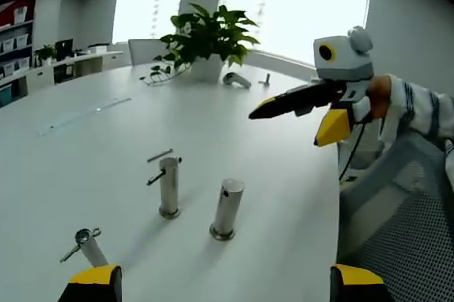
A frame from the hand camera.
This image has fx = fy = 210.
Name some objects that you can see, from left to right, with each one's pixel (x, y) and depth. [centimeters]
silver metal cylinder: [85, 238], 11.3 cm
silver metal cylinder: [169, 208], 21.6 cm
green potted plant: [202, 42], 71.1 cm
silver metal cylinder: [231, 192], 17.5 cm

